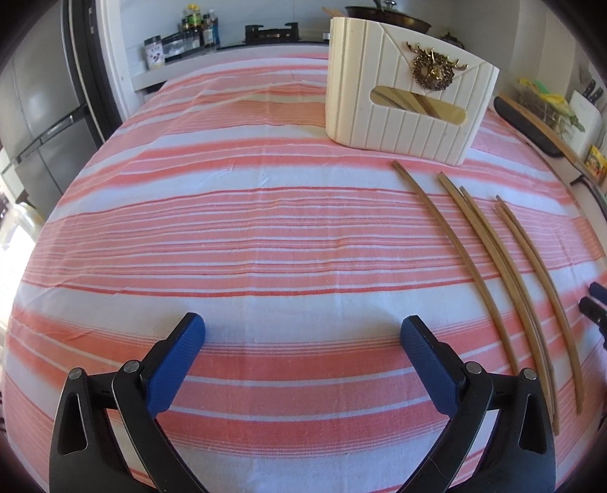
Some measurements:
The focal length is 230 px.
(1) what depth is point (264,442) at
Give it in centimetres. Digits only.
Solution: 7.6
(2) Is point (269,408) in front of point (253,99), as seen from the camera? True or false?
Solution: true
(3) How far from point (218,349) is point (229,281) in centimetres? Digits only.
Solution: 3.8
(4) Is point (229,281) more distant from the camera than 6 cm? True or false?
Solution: true
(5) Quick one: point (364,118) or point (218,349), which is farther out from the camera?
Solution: point (364,118)
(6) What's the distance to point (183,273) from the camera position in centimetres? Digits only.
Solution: 12.4
